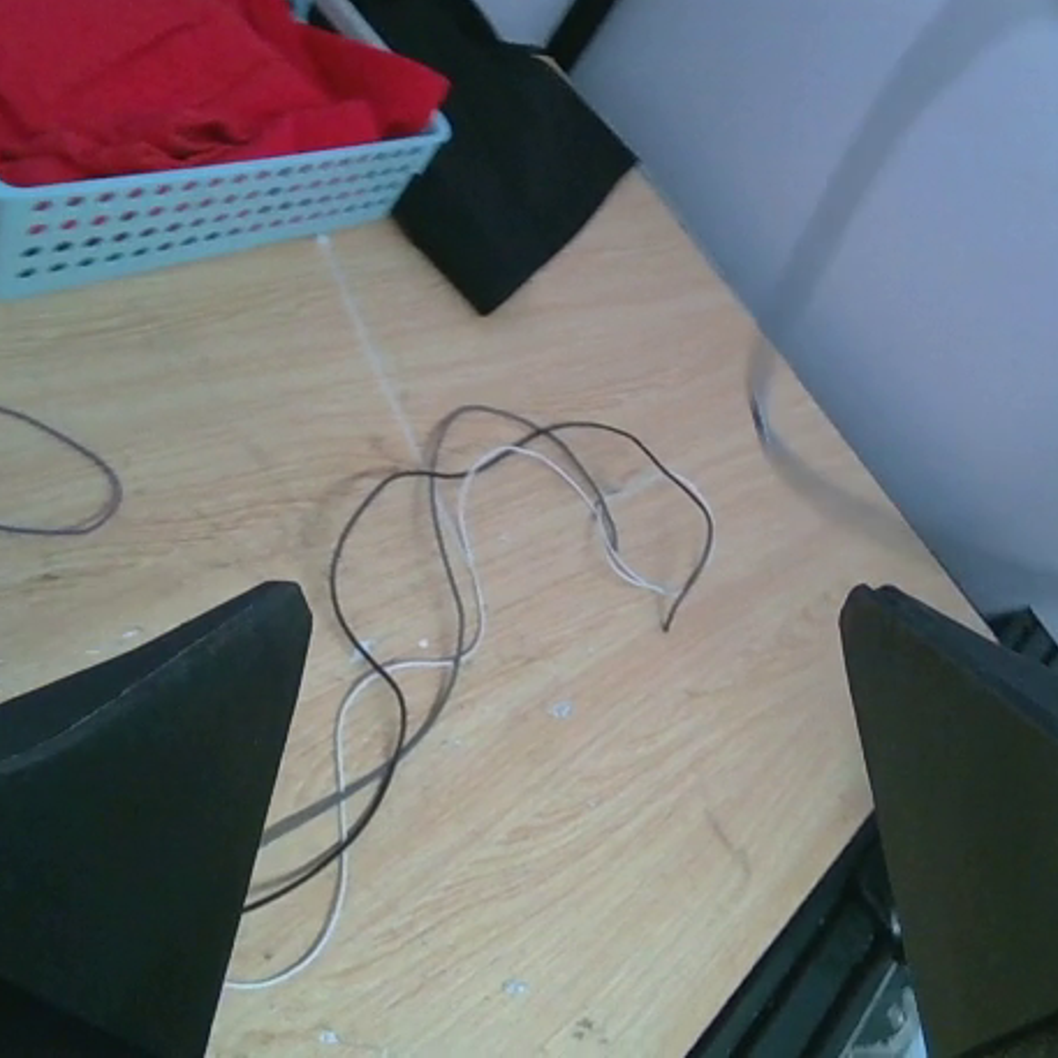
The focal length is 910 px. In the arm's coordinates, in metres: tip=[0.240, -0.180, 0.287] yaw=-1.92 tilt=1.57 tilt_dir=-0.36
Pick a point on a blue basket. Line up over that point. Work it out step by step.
Blue basket: at (24, 241)
Where the gripper would land: (166, 964)
Gap right in the image ~ -0.149 m
Gap up in the image ~ 0.274 m
Image right, in the arm's axes = (cos(yaw), sin(yaw)) = (cos(-1.92), sin(-1.92)) = (-0.342, -0.940)
Image up, in the arm's axes = (-sin(yaw), cos(yaw)) = (0.940, -0.342)
Move = gap right * image right + gap up * image up = -0.149 * (-0.342, -0.940) + 0.274 * (0.940, -0.342) = (0.309, 0.046) m
Target = tip + move = (0.240, -0.180) + (0.309, 0.046) = (0.549, -0.134) m
Length of the move = sqrt(0.309**2 + 0.046**2) = 0.312 m
Lined up before moving (within 0.02 m)? 0.312 >= 0.02, so no
